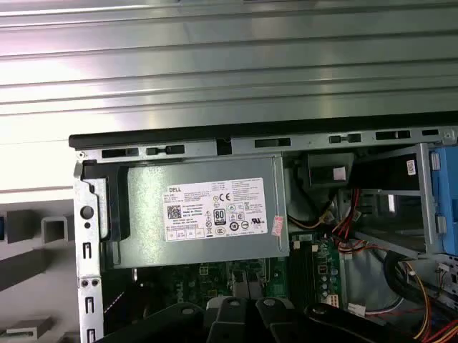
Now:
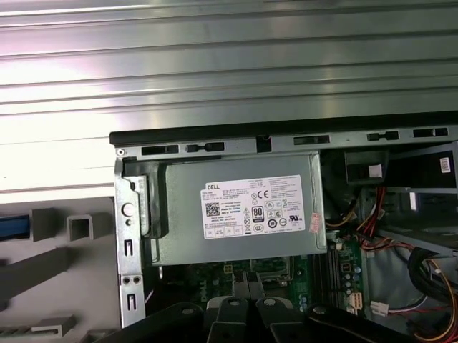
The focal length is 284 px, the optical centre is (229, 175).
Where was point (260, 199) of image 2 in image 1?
[221, 202]
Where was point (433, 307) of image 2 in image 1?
[408, 309]
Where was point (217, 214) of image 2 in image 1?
[179, 216]
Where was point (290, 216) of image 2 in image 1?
[252, 219]
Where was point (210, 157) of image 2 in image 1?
[171, 160]
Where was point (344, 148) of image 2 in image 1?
[306, 151]
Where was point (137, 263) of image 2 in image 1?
[95, 266]
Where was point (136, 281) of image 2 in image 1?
[94, 284]
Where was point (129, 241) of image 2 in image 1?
[88, 244]
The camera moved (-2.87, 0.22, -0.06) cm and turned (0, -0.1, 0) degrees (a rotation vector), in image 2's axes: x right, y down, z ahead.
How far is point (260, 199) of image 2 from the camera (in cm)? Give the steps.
Match in image 1: (221, 202)
Lens distortion: small
Corrected for the turn = (221, 202) rotated by (0, 0.1, 0) degrees = (221, 202)
Disparity in x = 221 - 260 = -39 px
Pixels from centre = 221 - 229 = -8 px
Depth = (focal length * move right - pixels from centre * move ahead) / disparity = (284 * (-2.87) - (-8) * (-0.06)) / (-39) = (-815.08 - 0.48) / (-39) = -815.56 / (-39) = 20.9 cm
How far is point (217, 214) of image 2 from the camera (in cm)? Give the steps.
Match in image 1: (179, 216)
Lens distortion: small
Corrected for the turn = (179, 216) rotated by (0, 0.1, 0) degrees = (180, 216)
Disparity in x = 180 - 217 = -37 px
Pixels from centre = 180 - 229 = -49 px
Depth = (focal length * move right - pixels from centre * move ahead) / disparity = (284 * (-2.87) - (-49) * (-0.06)) / (-37) = (-815.08 - 2.94) / (-37) = -818.02 / (-37) = 22.1 cm
